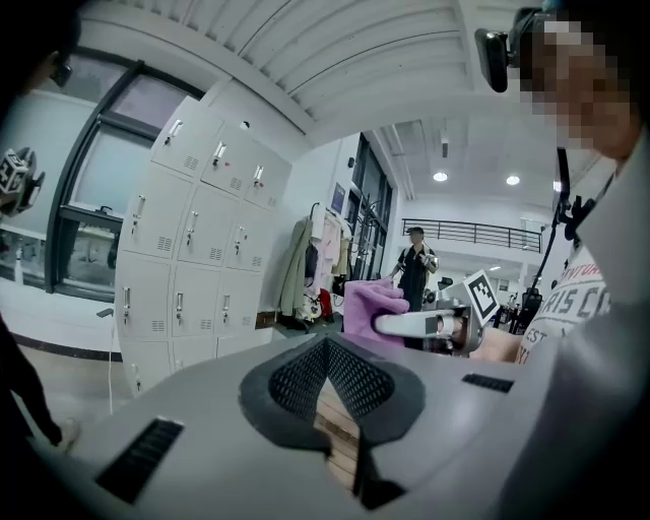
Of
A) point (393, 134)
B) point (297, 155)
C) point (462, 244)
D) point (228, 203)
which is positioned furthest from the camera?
point (462, 244)

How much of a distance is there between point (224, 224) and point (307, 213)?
4.162 ft

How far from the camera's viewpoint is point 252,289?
104.9 centimetres

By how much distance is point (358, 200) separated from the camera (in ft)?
11.66

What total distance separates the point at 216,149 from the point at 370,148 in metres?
4.70

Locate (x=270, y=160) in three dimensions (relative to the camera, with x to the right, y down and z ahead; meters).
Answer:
(-0.407, -0.733, 0.991)

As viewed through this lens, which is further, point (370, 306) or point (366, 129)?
point (366, 129)

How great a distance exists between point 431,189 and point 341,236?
6.10 m

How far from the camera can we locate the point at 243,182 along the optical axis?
86.9 centimetres

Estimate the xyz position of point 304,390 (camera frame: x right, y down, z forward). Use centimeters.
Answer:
(-1.3, 7.9, 7.6)

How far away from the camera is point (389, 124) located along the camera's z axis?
1.23 meters

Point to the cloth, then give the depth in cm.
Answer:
[369, 305], 16.1 cm

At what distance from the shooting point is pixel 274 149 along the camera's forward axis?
1447mm

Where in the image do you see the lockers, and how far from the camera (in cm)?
(193, 243), 69.5 cm

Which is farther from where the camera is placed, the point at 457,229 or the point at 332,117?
the point at 457,229

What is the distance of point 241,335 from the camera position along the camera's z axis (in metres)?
1.00

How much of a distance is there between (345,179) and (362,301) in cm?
286.7

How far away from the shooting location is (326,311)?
2.04m

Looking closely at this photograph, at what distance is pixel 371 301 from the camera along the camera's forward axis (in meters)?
0.16
